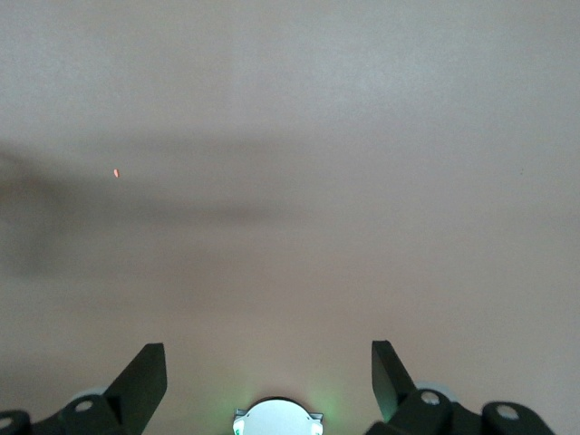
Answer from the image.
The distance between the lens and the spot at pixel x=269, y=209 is sixty centimetres.
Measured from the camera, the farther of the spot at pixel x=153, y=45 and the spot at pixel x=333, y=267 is the spot at pixel x=333, y=267.
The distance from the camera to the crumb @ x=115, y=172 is fifty-eight centimetres.
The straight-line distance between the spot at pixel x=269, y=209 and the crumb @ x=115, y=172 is twenty-seven centimetres.
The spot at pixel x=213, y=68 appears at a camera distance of fifty-three centimetres.
